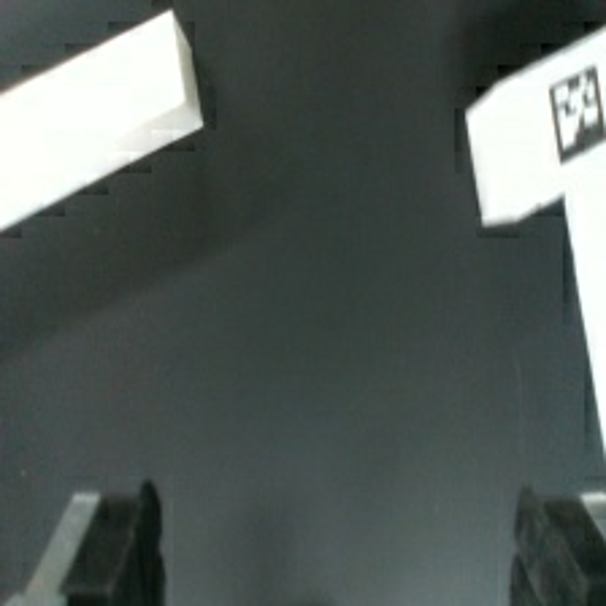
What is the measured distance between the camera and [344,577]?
0.664ft

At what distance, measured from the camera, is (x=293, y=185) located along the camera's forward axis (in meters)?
0.20

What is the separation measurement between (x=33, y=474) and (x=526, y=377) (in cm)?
23.1

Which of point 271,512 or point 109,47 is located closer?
point 109,47

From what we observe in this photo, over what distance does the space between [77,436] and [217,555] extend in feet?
0.24

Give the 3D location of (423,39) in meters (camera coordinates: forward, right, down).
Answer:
(0.197, 0.053, -0.067)

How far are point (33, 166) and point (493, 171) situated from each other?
0.602ft

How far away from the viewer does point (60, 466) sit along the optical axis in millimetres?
199

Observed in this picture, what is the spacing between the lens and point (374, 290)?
0.654 ft

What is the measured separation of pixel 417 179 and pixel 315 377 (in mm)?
70

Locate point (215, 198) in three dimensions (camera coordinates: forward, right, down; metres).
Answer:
(0.198, -0.043, -0.026)

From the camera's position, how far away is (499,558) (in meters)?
0.20

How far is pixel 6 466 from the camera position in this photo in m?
0.20

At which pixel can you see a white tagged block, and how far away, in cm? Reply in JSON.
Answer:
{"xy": [542, 136], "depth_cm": 16.8}

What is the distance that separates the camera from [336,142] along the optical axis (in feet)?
0.65

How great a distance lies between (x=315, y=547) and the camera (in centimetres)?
20.2

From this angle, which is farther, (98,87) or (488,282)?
(488,282)
